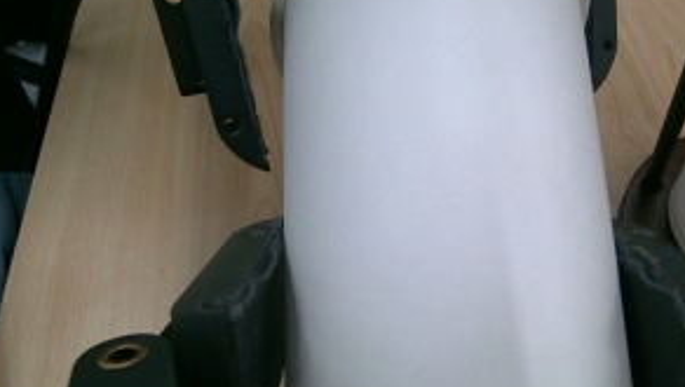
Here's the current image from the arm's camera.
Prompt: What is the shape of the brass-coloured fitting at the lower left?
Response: A round ring

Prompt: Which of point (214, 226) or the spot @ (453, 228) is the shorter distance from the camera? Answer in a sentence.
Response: Point (214, 226) and the spot @ (453, 228) differ in depth, and the closer of them is the spot @ (453, 228).

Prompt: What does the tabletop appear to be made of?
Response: The tabletop appears to be made of light wood or a wood-grain laminate.

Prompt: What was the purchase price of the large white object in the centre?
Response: The photo cannot show its price.

